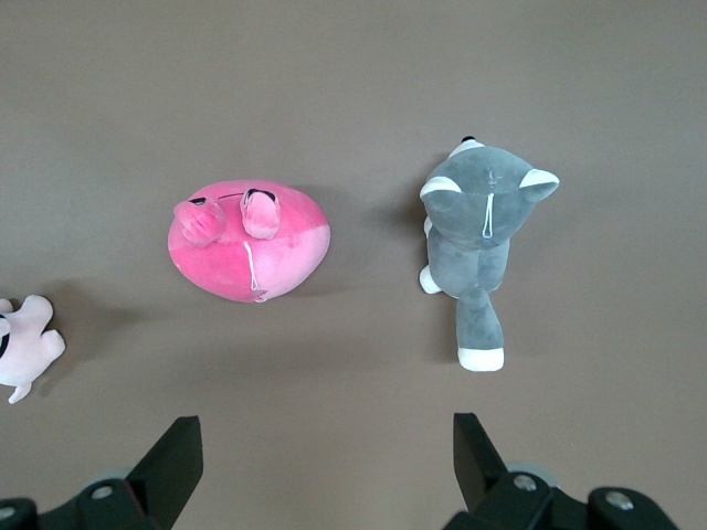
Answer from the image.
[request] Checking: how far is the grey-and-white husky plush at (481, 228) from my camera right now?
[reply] It's roughly 17.6 inches from the lens.
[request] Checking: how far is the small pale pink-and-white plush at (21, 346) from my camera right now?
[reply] It's roughly 21.8 inches from the lens.
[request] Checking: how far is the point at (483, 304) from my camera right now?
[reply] It's roughly 19.8 inches from the lens.
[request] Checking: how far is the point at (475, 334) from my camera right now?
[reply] It's roughly 19.5 inches from the lens.
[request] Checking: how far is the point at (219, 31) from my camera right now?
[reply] It's roughly 22.6 inches from the lens.
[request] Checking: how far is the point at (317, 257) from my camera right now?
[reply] It's roughly 20.7 inches from the lens.
